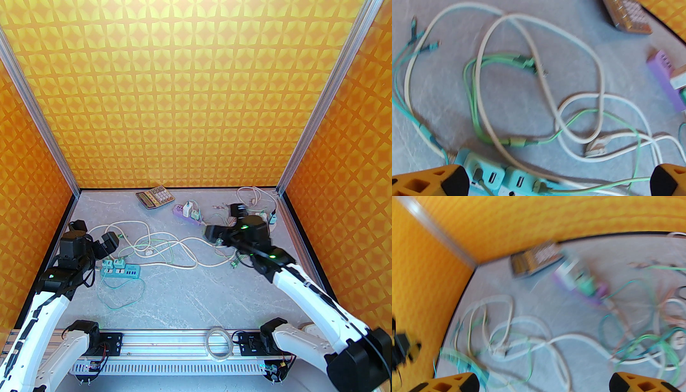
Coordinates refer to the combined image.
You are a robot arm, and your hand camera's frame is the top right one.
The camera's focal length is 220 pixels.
Please say distance from gripper finger tip until the purple power strip at (664, 78).
A. 12.3 cm
B. 44.2 cm
C. 83.8 cm
D. 23.3 cm
-> B. 44.2 cm
Relative to where the hand is now, is the white adapter at (683, 79) left or right?
A. left
B. right
-> B. right
How far forward is the white adapter at (683, 79), measured from the fingertips along where the gripper points?
A. 28.5 cm
B. 16.4 cm
-> A. 28.5 cm
